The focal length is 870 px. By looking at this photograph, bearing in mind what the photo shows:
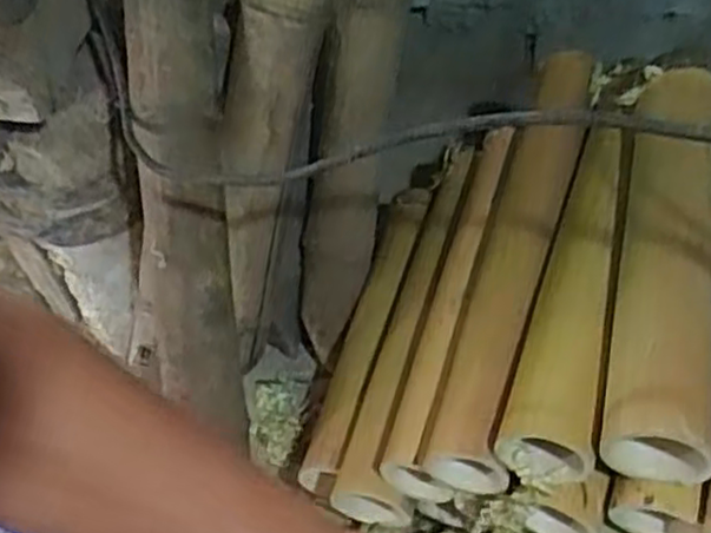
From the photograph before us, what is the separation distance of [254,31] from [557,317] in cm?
32.7

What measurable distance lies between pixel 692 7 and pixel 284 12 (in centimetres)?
63.8

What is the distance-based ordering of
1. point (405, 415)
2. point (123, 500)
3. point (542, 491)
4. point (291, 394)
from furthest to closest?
1. point (291, 394)
2. point (405, 415)
3. point (542, 491)
4. point (123, 500)

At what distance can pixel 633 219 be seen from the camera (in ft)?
2.164

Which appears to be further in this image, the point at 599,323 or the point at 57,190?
the point at 57,190

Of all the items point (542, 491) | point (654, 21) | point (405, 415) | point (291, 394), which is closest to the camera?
point (542, 491)

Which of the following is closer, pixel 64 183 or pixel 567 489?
pixel 567 489

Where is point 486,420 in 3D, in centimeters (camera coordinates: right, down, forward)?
(9.8, 11.5, 64.8)

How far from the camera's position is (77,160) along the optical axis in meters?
0.780

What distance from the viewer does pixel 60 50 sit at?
734 millimetres

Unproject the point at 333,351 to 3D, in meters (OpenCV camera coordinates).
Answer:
(-0.024, 0.093, 0.945)

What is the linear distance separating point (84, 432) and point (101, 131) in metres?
0.515

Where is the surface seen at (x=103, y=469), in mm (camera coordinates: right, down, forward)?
(-98, 79, 338)

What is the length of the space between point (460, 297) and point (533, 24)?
489 mm

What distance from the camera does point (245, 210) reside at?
0.779m

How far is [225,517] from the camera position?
34.4cm

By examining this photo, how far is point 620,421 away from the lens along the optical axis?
0.563 meters

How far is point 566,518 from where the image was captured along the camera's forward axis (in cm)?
62.9

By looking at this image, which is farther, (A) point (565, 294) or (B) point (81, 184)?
(B) point (81, 184)

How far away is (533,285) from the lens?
0.724 metres

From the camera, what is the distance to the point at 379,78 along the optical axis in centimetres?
82.2

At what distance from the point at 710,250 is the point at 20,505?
493mm

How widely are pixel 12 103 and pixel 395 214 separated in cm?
40.7
